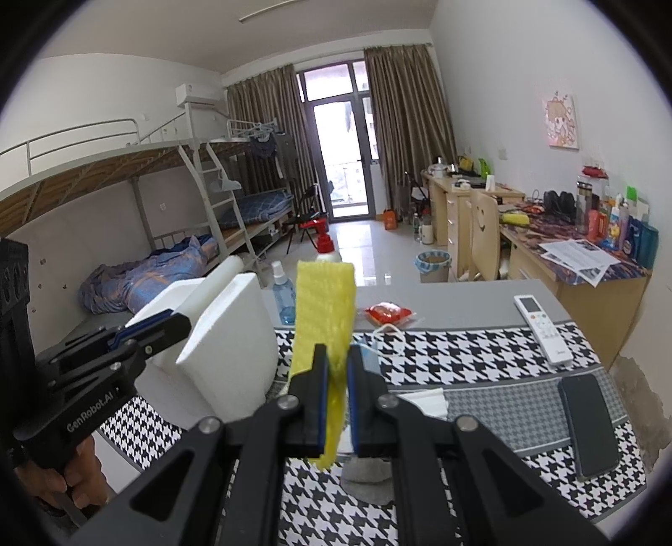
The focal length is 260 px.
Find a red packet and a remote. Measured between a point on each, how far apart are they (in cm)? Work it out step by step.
Red packet: at (389, 313), depth ≈ 44.6 cm
Remote: at (542, 324), depth ≈ 33.8 cm
Offset across the image ≈ 26.4 cm
Depth offset = 44.6 - 33.8 = 10.8 cm
Distance = √(offset across the image² + depth offset²) = √(26.4² + 10.8²) = 28.5 cm
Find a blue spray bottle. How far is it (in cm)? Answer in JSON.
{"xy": [284, 300], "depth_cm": 48.9}
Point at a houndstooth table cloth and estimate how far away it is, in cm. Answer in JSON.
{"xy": [462, 349], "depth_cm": 36.7}
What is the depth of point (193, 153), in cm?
169.1
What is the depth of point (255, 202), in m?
3.42
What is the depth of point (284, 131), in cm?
335.3
